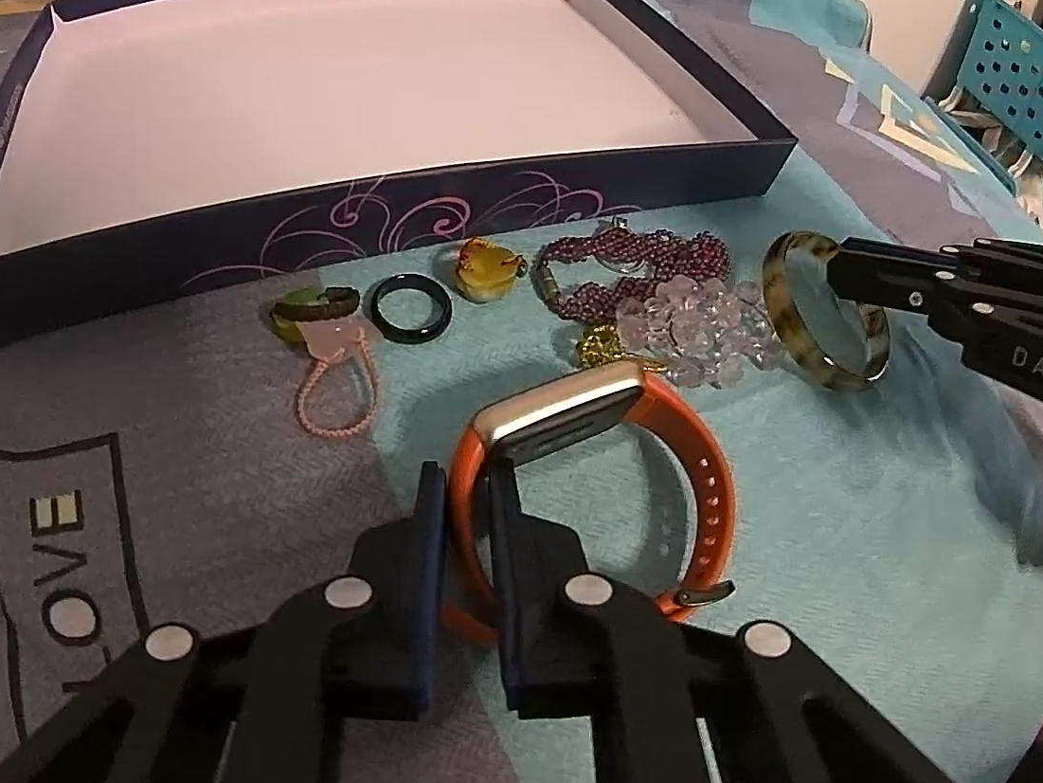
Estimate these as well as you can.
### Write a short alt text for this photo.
Black gripper jaws close on a wristband beside assorted jewellery and an open box on a patterned cloth.

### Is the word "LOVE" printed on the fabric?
Yes, it is

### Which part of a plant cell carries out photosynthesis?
The chloroplast

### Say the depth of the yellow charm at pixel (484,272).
0.162 m

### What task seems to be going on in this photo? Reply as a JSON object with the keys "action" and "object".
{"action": "gripping", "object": "watch"}

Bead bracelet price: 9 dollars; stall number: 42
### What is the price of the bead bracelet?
9 dollars

